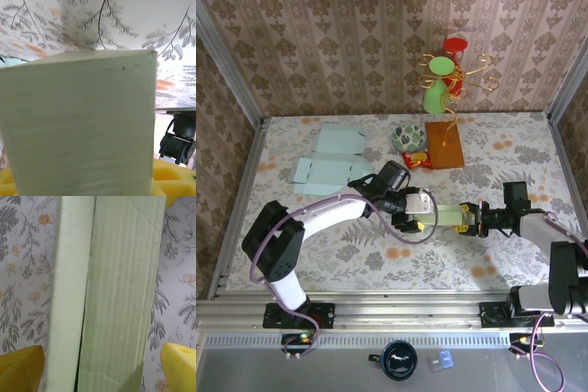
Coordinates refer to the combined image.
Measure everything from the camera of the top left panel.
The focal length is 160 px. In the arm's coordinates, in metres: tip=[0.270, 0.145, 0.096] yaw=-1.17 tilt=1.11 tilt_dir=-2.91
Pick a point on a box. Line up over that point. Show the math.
Box: at (78, 123)
Going straight down, the gripper lands at: (138, 17)
Gap right in the image: about -0.012 m
Gap up in the image: about 0.045 m (measured parallel to the ground, though from here the point appears below the landing spot)
Image right, in the arm's axes = (cos(yaw), sin(yaw)) = (cos(-1.17), sin(-1.17)) = (0.390, -0.921)
Image up, in the arm's axes = (-sin(yaw), cos(yaw)) = (0.921, 0.390)
Move = gap right * image right + gap up * image up = -0.012 * (0.390, -0.921) + 0.045 * (0.921, 0.390) = (0.037, 0.029) m
Target = tip + move = (0.270, 0.145) + (0.037, 0.029) = (0.307, 0.174) m
Length of the move = sqrt(0.037^2 + 0.029^2) = 0.047 m
Lined up already (within 0.02 m)? 0.047 >= 0.02, so no
